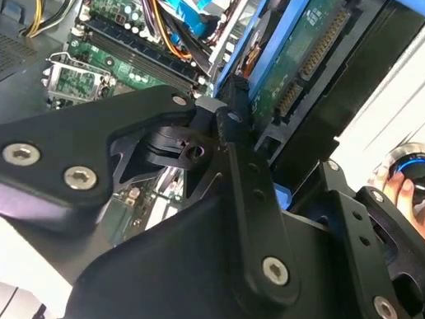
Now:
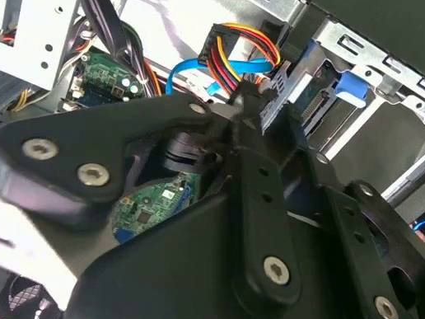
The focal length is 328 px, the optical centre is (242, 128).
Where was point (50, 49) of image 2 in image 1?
out of view
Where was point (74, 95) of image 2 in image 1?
[82, 18]
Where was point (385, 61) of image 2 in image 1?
out of view
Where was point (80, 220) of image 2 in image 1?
on the gripper
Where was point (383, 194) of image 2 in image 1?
hidden
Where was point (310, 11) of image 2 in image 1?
out of view
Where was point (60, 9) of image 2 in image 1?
out of view
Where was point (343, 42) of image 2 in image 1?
out of view
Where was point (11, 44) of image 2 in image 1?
out of view
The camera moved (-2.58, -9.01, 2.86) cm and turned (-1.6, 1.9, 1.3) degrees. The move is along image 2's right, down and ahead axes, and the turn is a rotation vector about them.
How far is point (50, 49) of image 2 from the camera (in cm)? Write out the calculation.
Same point in image 1: out of view, so can't triangulate
Depth by eye ~ 15.4 cm
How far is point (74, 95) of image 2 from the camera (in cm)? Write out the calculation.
Same point in image 1: (82, 18)
Lens distortion: small
With the camera's turn undone = (82, 18) rotated by (1.6, -1.9, -1.3) degrees = (64, 10)
Disparity in y = 10 - 95 = -85 px
Pixels from centre = 10 - 128 = -118 px
Depth = (focal length * move down - pixels from centre * move ahead) / disparity = (328 * (-9.01) - (-118) * 2.86) / (-85) = (-2955.28 - (-337.48)) / (-85) = -2617.8 / (-85) = 30.8 cm
